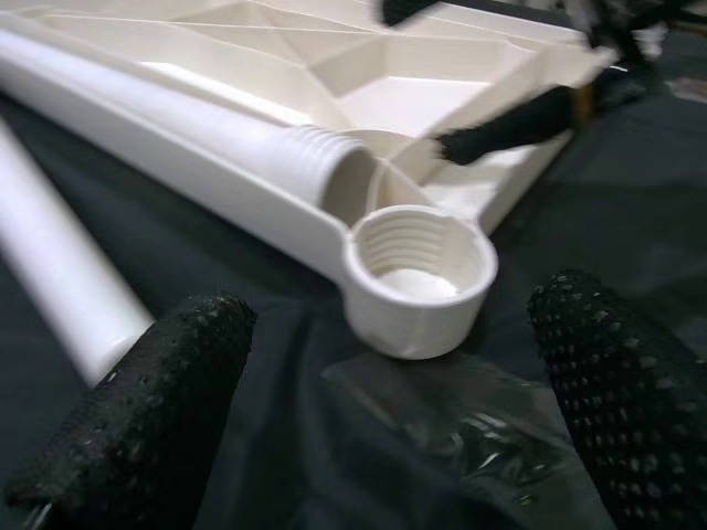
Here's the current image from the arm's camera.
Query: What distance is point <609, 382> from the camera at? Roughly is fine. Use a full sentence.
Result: The distance between the lens and point <609, 382> is 0.07 meters.
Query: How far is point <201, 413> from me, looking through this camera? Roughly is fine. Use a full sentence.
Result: Seen from the camera, point <201, 413> lies at a depth of 0.07 meters.
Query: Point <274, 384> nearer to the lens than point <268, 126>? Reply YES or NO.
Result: YES
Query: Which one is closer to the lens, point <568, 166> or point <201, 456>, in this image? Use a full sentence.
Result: Checking point <568, 166> against point <201, 456>, the one with less depth is point <201, 456>.
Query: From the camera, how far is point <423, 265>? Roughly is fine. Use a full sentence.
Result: By my estimate, point <423, 265> is 0.19 meters from the camera.
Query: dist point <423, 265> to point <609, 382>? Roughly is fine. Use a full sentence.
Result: The straight-line distance between point <423, 265> and point <609, 382> is 0.12 meters.
